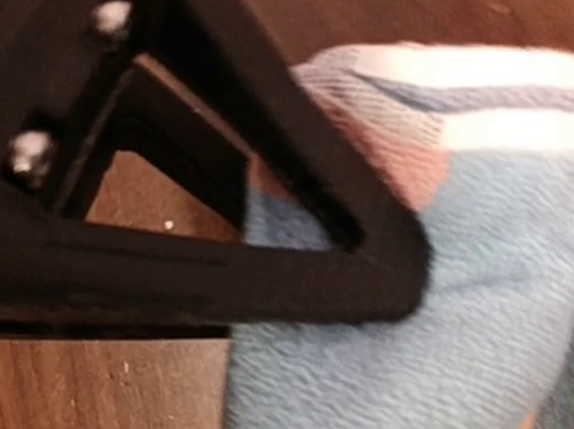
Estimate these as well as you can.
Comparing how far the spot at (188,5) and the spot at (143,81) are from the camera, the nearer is the spot at (188,5).
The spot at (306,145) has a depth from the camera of 8 centimetres.
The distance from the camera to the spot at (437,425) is 6 centimetres.
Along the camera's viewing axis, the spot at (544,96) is 8 centimetres out.
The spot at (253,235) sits 9 centimetres from the camera.
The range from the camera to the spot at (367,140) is 8 centimetres.
